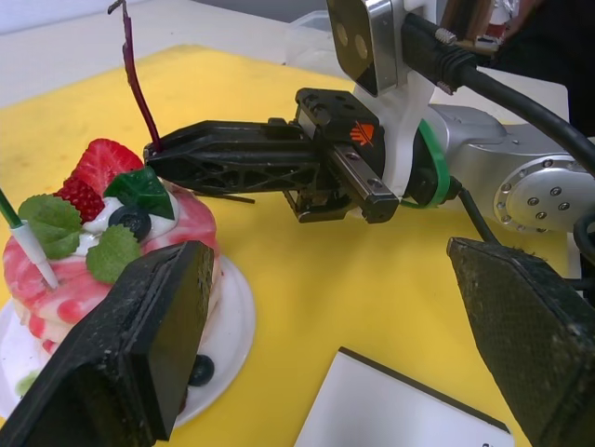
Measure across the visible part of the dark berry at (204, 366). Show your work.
True size ≈ 1.2 cm
Edges: (199, 385), (207, 356)
Apparent size = √((207 - 199)² + (385 - 356)²) = 30 px
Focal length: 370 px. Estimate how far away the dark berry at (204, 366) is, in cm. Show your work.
Distance = focal length · true size / apparent size = 370 · 1.2 / 30 = 14.8 cm
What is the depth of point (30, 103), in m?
0.374
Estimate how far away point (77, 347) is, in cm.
5.8
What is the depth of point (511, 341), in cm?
7.4
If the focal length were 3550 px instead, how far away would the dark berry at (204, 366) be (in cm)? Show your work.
Distance = focal length · true size / apparent size = 3550 · 1.2 / 30 = 142.0 cm
